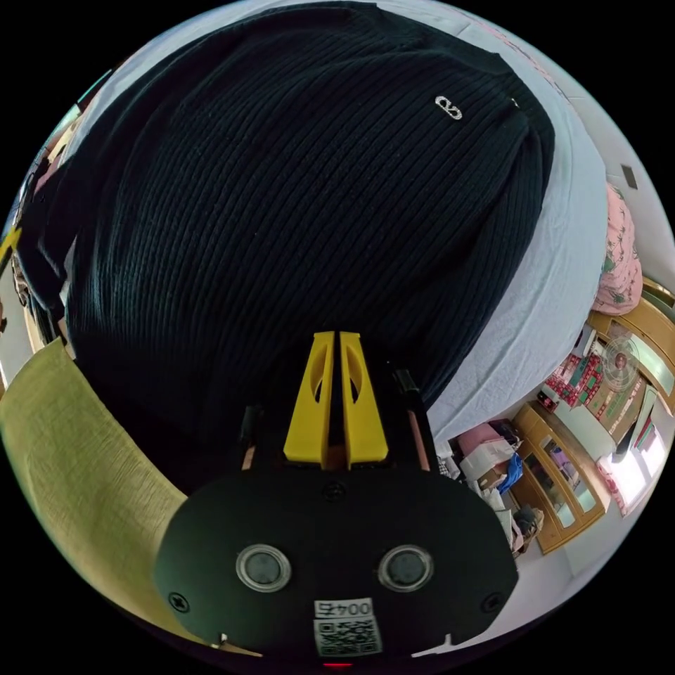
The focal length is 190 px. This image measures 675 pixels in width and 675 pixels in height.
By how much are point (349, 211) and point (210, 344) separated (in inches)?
6.64

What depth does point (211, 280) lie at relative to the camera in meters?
0.139

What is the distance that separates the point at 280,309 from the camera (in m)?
0.159

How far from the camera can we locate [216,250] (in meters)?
0.129

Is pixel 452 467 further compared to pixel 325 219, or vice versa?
pixel 452 467

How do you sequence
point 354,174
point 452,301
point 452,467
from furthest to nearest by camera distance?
point 452,467, point 452,301, point 354,174

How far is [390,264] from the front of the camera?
0.503ft

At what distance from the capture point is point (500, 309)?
0.649 ft

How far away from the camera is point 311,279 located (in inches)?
5.93

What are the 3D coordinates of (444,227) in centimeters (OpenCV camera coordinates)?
(9.4, -10.2, 14.1)

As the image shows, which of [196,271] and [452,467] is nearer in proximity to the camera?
[196,271]

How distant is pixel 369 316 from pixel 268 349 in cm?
9.7

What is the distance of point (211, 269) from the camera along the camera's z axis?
135mm

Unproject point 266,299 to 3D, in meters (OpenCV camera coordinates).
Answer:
(-0.061, -0.036, 0.153)

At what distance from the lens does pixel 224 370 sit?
0.577 feet

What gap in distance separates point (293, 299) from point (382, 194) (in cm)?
11.2

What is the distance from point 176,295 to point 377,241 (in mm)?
182

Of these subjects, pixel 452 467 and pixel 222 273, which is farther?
pixel 452 467

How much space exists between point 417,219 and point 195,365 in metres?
0.251

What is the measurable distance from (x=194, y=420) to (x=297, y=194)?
10.70 inches

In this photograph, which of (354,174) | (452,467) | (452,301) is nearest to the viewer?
(354,174)

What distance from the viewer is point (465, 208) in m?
0.134

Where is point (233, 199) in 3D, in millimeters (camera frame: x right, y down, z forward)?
(-82, -110, 113)
